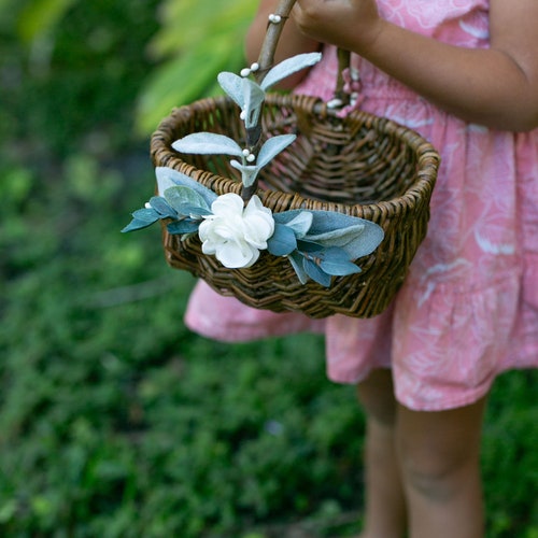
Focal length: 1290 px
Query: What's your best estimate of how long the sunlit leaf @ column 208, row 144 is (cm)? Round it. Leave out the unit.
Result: 5
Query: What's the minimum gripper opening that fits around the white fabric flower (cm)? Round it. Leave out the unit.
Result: 5
